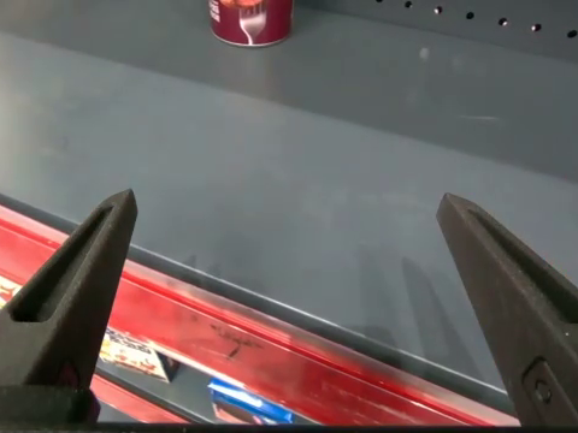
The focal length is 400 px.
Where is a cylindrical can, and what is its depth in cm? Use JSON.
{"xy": [248, 22], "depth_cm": 31.8}
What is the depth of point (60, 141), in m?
0.252
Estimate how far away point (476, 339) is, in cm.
17.1
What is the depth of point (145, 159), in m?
0.242
